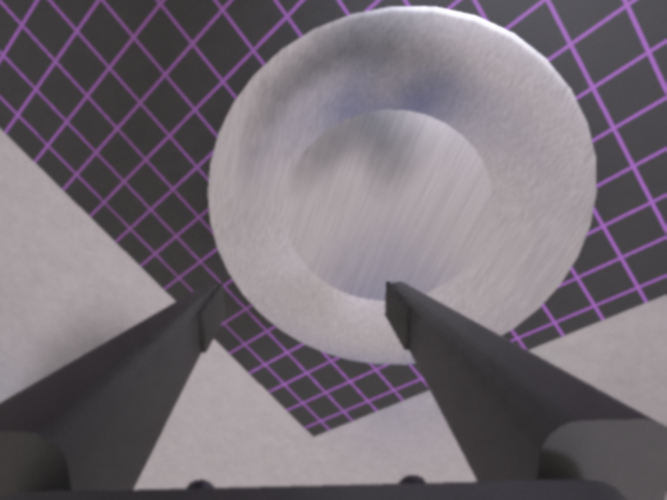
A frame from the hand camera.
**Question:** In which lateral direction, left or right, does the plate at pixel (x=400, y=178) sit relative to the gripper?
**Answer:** right

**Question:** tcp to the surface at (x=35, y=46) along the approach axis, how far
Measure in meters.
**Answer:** 0.12

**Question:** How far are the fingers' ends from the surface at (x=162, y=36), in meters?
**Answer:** 0.21

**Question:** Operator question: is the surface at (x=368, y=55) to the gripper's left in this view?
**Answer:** no

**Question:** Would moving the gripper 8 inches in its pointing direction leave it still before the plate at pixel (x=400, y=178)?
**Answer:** no

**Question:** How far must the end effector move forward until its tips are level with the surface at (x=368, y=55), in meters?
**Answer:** 0.07

